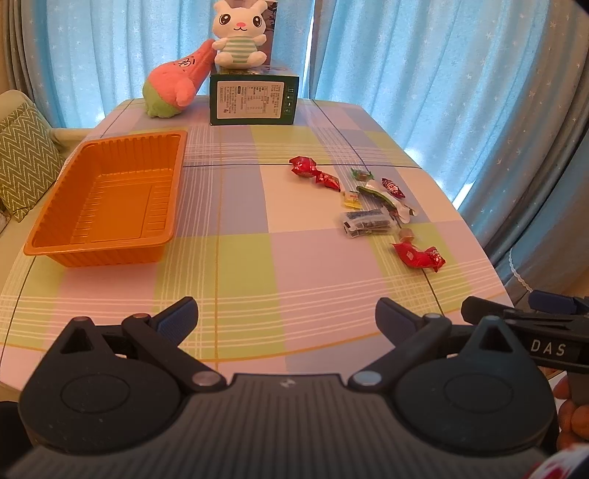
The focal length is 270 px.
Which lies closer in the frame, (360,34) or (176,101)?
(176,101)

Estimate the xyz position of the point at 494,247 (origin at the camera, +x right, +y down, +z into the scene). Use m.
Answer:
(1.122, 0.080, 1.183)

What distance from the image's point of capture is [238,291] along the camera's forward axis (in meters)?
0.320

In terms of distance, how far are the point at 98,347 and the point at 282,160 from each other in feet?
1.644

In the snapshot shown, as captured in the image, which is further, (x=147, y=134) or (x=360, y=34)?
(x=360, y=34)

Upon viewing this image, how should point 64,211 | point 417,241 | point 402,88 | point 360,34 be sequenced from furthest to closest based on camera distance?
point 402,88 > point 360,34 > point 417,241 > point 64,211

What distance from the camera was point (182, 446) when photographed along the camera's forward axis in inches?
1.46

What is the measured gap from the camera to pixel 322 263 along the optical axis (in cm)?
36.6

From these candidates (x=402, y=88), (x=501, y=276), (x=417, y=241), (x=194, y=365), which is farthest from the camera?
(x=501, y=276)

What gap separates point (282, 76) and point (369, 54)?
1.407ft

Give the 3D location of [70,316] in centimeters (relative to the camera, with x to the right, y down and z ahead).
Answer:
(-26.8, 10.3, 24.8)

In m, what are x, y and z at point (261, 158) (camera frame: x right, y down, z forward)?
(-0.051, -0.144, 0.524)

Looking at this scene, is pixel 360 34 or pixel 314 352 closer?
pixel 314 352

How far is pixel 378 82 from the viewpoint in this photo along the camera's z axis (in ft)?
2.713

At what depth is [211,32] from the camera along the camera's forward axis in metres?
0.749

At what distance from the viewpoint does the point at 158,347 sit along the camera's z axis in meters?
0.070

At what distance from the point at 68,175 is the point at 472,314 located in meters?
0.541

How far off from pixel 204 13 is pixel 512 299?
176.4 cm

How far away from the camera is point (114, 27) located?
0.681 metres

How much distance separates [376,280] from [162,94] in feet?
2.042

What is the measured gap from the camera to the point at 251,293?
1.049ft

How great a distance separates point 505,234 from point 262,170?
1.331 metres

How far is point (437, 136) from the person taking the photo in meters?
0.936
